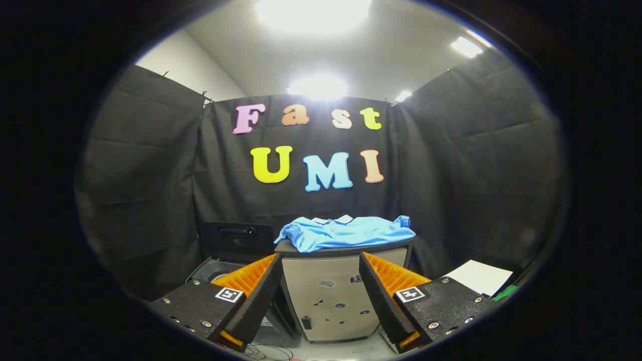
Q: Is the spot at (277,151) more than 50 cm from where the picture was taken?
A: Yes.
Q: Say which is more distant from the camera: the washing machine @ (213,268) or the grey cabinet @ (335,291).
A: Probably the washing machine.
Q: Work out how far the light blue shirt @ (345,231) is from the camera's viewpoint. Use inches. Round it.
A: Roughly 18 in.
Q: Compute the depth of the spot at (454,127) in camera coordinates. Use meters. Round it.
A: Roughly 0.74 m from the viewpoint.
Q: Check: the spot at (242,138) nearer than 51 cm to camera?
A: No.
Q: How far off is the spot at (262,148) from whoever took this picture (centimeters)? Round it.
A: 116 cm, roughly.
